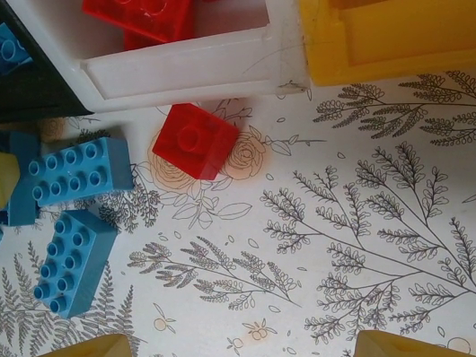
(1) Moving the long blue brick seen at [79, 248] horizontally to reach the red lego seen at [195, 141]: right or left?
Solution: Right
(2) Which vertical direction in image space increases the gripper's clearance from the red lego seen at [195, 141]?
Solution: Down
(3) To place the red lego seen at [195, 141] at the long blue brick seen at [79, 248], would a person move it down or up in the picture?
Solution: Down
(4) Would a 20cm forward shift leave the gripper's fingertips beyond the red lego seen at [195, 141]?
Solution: Yes
